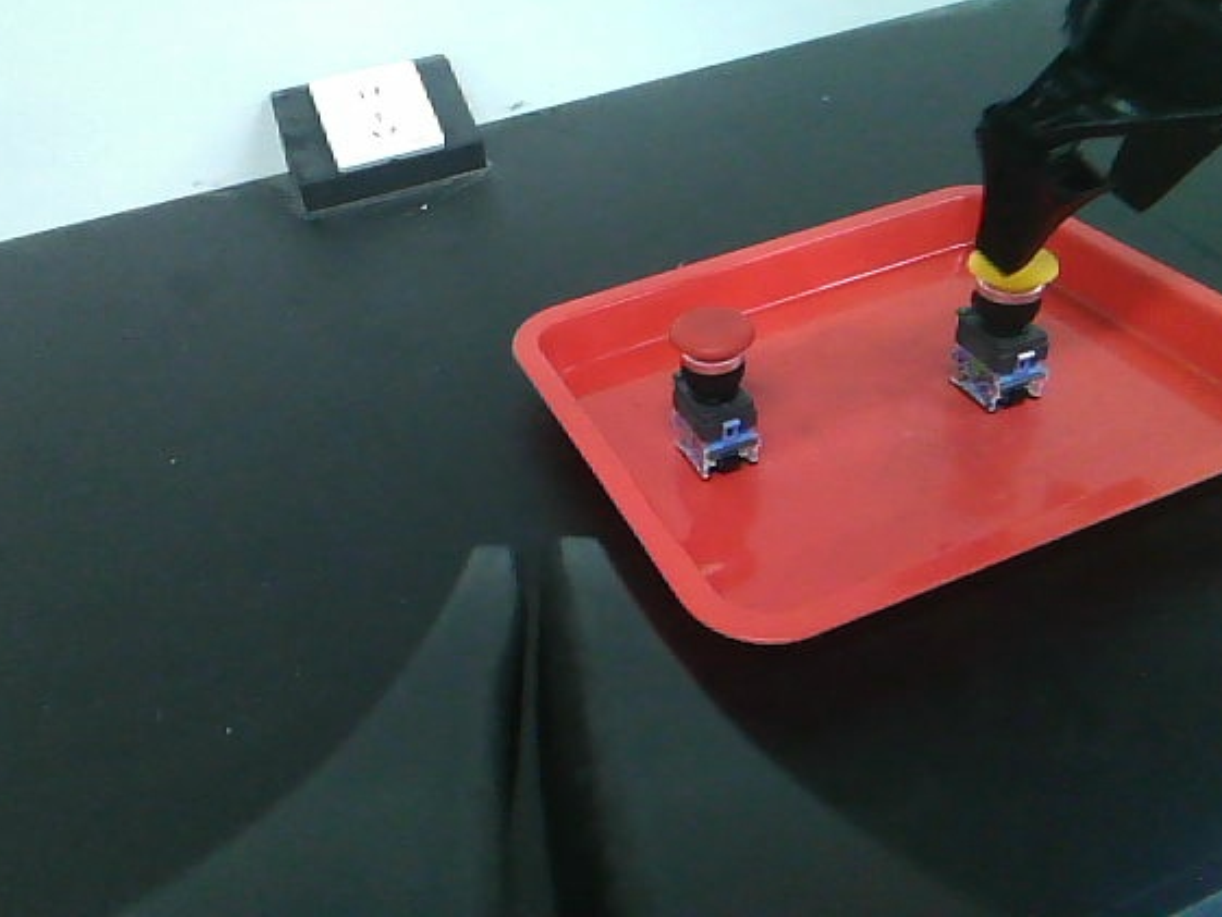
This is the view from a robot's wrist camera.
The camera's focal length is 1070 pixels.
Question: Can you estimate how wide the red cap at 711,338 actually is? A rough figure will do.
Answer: about 0.04 m

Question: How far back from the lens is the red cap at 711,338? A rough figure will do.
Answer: about 0.48 m

